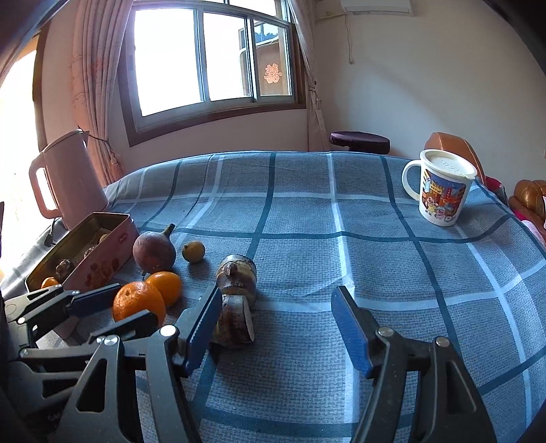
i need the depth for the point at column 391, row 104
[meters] Roughly 1.641 meters from the viewpoint.
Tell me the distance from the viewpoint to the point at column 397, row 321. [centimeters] Roughly 14.5 centimeters from the viewpoint.
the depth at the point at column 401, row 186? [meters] Its depth is about 0.309 meters.
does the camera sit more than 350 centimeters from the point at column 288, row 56 Nope
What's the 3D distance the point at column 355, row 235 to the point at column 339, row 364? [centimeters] Just about 15.8 centimeters.
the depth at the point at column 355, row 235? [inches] That's 9.5 inches.
